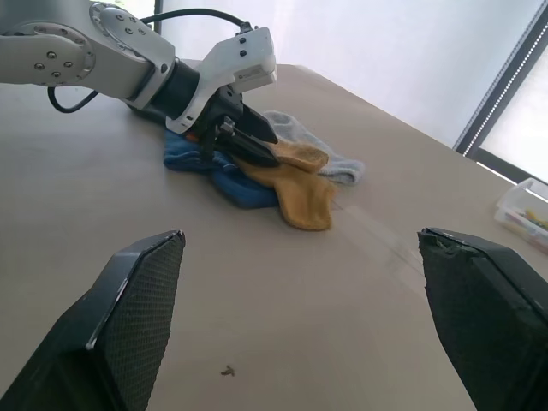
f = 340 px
Q1. please estimate depth for point (473,382)
Give it in inches.
A1. 2.8

Q2. please estimate depth for point (66,23)
Give it in inches.
A2. 9.3

Q3. please estimate depth for point (292,130)
Give it in inches.
A3. 19.3

Q4. please estimate depth for point (505,26)
Give it in inches.
A4. 27.3

Q5. please estimate depth for point (511,283)
Give it in inches.
A5. 2.6

